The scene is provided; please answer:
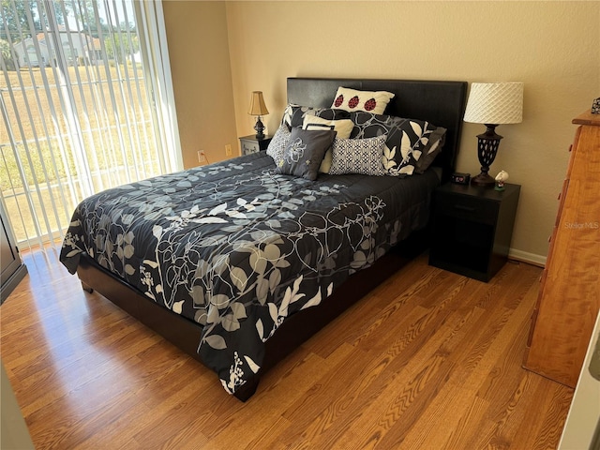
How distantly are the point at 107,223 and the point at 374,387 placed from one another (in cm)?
168

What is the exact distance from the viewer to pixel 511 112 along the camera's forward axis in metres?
2.41

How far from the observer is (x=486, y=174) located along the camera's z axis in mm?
2719

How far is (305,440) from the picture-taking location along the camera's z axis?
162cm

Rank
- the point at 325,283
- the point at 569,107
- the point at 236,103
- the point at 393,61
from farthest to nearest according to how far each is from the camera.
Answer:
the point at 236,103 > the point at 393,61 > the point at 569,107 > the point at 325,283

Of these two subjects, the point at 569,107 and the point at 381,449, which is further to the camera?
the point at 569,107

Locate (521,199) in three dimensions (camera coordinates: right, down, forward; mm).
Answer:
(1544, -179, 2801)

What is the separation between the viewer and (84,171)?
347 cm

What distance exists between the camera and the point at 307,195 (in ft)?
7.88

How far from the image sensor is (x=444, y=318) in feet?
7.63

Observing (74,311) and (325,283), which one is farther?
(74,311)

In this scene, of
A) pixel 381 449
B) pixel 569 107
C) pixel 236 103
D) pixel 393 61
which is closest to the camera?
pixel 381 449

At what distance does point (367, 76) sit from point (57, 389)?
2975 millimetres

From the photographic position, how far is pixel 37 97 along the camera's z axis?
10.1 ft

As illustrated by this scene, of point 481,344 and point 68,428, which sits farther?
point 481,344

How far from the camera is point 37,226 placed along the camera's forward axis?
327 centimetres

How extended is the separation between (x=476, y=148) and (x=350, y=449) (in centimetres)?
222

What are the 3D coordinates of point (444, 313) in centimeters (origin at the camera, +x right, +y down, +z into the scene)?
(85, 52, 237)

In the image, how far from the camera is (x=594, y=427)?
0.63 m

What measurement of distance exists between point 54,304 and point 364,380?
202cm

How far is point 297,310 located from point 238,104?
10.4 ft

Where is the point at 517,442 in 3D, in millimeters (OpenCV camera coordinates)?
(850, 853, 1575)

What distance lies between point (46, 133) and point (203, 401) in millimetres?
2569
